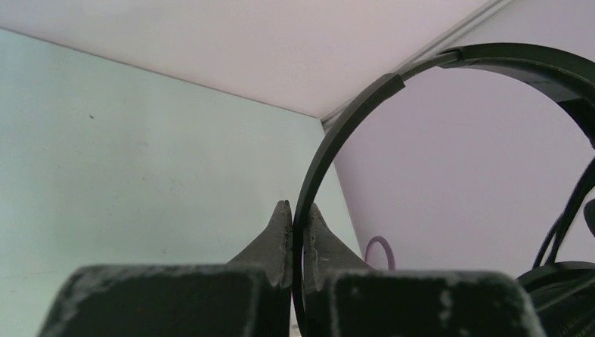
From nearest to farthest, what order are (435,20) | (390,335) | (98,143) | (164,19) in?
(390,335)
(98,143)
(164,19)
(435,20)

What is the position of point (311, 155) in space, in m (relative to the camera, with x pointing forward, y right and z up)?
(0.959, 0.041, 0.039)

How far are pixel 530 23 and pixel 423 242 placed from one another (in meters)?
0.566

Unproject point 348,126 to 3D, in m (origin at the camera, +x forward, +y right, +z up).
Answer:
(0.105, 0.017, 0.014)

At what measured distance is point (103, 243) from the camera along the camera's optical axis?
1.623ft

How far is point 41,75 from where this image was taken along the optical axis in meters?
0.537

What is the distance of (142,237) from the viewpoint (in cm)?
53.7

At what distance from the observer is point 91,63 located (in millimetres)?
607

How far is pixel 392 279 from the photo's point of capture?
1.32 inches

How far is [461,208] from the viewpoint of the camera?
31.11 inches

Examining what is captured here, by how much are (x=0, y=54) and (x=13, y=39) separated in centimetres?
3.8

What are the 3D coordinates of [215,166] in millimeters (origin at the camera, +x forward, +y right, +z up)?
(700, -176, 4)

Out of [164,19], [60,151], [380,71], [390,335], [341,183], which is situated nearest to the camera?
[390,335]

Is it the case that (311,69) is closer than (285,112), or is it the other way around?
(311,69)

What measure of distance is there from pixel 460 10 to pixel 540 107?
28.8 centimetres

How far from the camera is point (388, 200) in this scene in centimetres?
92.8

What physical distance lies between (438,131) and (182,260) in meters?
0.687

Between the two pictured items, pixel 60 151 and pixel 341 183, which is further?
pixel 341 183

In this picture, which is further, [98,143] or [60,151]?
[98,143]

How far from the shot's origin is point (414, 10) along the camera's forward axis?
71.8 cm

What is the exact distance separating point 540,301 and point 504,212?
0.706m

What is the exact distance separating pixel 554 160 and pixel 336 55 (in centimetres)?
53.5

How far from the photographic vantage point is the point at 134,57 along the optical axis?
0.651m
